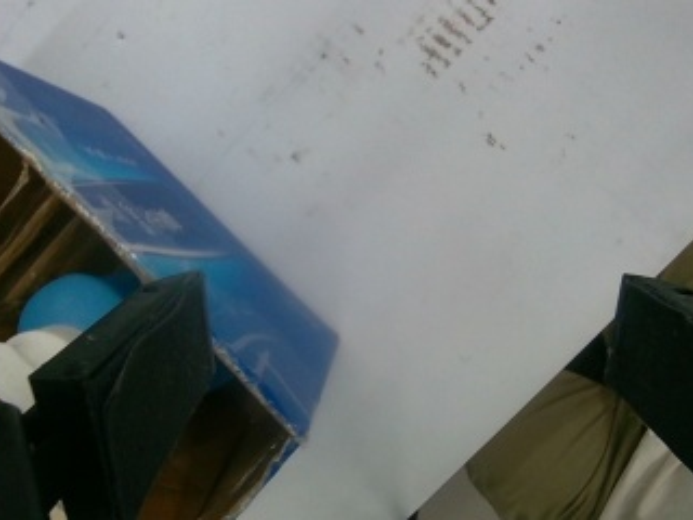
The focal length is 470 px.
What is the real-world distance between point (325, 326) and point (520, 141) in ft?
0.66

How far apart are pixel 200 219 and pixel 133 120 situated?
10.8 cm

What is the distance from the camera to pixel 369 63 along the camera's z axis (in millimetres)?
344

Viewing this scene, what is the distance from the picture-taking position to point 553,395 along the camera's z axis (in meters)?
0.50

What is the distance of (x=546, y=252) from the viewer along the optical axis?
34.9 centimetres

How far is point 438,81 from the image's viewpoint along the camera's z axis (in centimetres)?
34.3

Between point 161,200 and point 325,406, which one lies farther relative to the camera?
point 325,406

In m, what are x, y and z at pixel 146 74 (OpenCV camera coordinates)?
(-0.148, -0.137, 0.351)

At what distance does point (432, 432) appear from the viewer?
363mm

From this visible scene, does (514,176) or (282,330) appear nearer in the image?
(282,330)

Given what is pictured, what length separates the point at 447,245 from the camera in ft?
1.15

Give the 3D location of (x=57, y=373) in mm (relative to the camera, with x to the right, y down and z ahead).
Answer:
(-37, 15, 62)

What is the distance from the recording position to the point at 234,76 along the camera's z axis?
0.35m

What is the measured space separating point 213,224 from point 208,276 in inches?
3.97

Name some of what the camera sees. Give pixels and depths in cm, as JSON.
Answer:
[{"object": "bottle", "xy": [66, 310], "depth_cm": 19.0}]

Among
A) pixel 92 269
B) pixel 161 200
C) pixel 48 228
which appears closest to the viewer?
pixel 48 228

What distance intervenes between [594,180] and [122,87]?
35.8 centimetres

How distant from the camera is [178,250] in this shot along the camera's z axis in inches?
9.30
